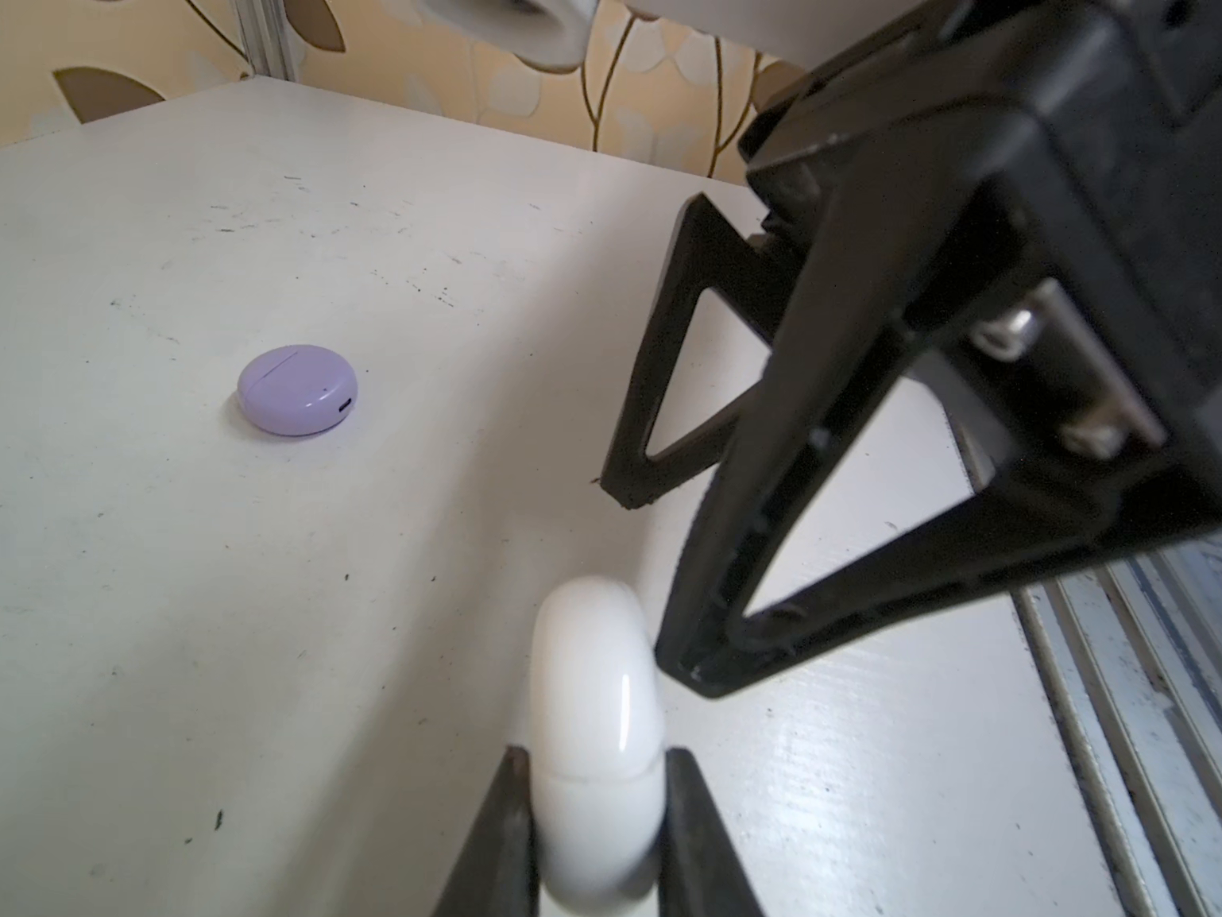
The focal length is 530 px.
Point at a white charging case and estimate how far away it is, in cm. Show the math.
Location: (593, 659)
Endpoints: (525, 747), (667, 747)
Apparent size = 667 - 525 = 142 px
True size ≈ 2.0 cm
Distance = focal length · true size / apparent size = 530 · 2.0 / 142 = 7.5 cm
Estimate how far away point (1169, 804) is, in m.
0.184
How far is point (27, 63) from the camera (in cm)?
43.6
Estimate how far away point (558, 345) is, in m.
0.325
